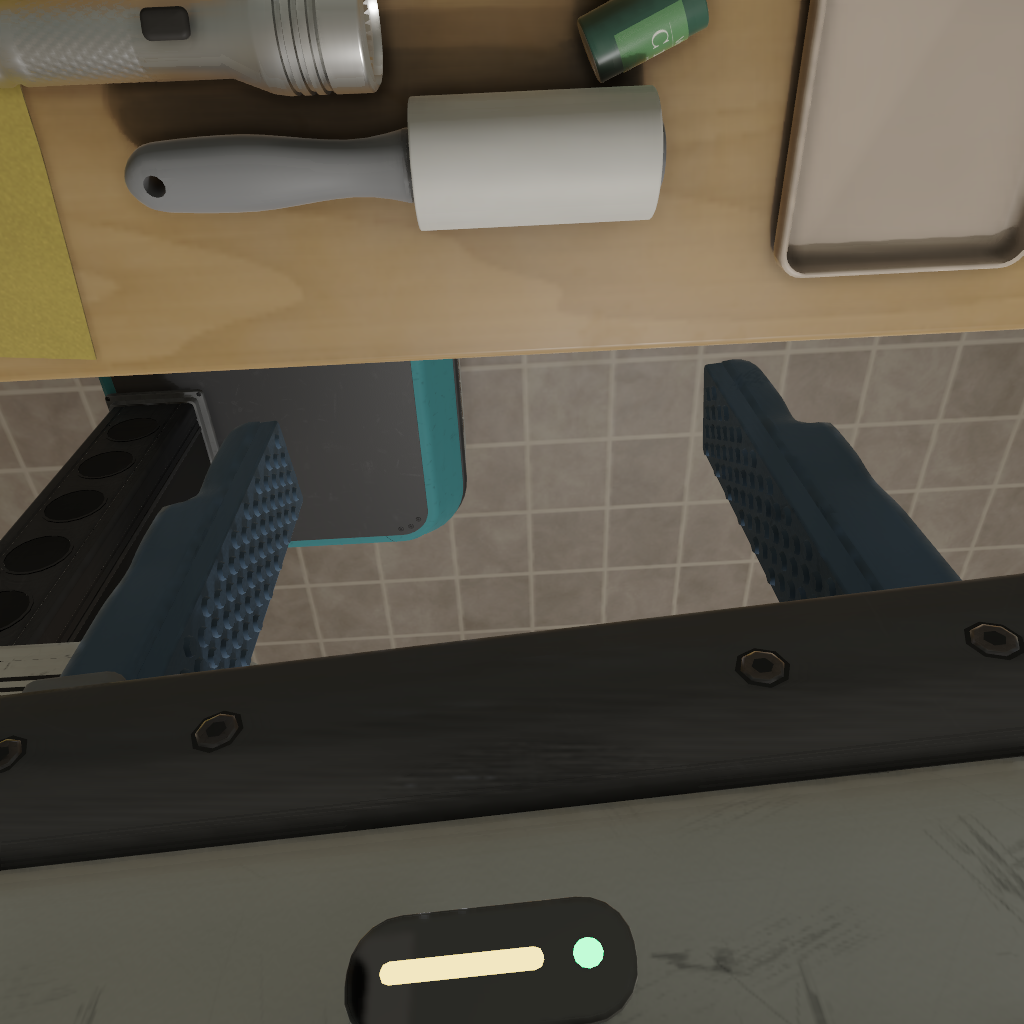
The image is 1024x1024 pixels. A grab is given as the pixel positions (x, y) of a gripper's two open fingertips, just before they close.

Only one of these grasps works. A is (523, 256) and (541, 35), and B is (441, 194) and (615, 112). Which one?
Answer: A

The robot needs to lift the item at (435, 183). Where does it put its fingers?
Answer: [[531, 56], [532, 242]]

